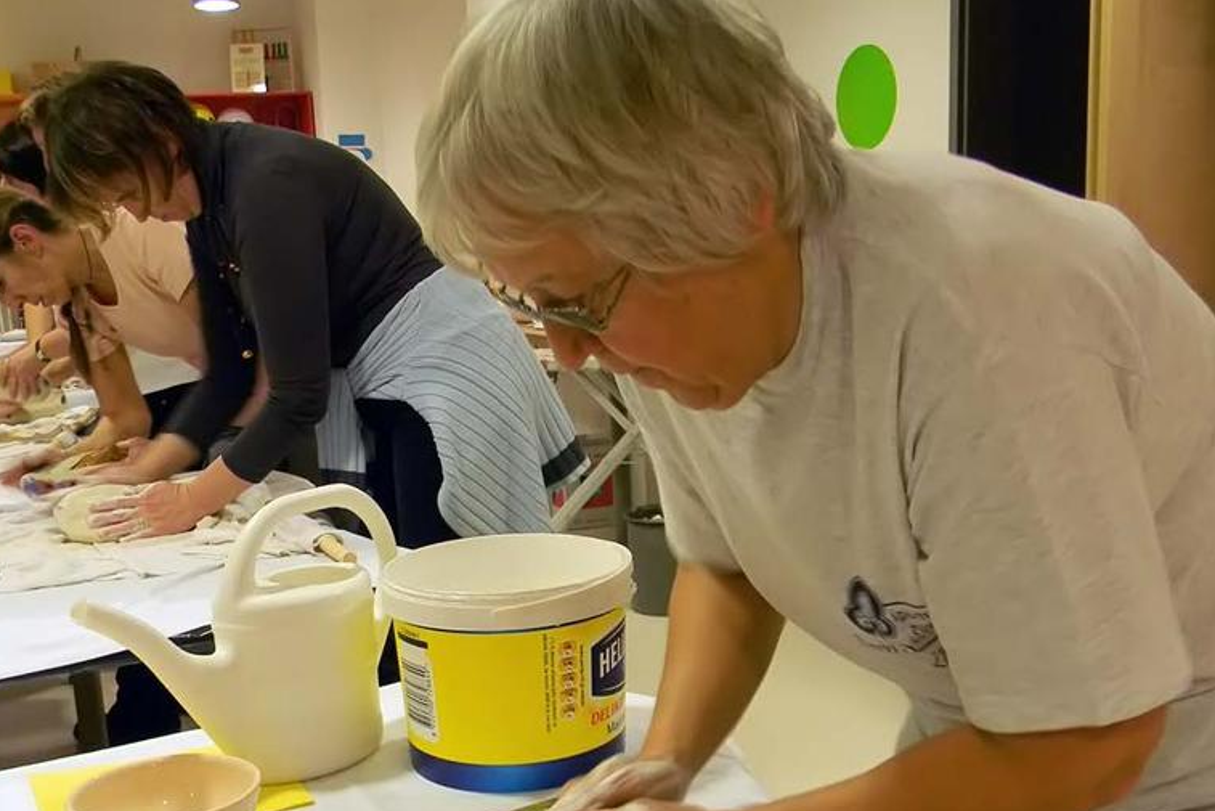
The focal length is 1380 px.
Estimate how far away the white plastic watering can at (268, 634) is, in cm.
116.7
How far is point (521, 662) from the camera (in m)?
1.163
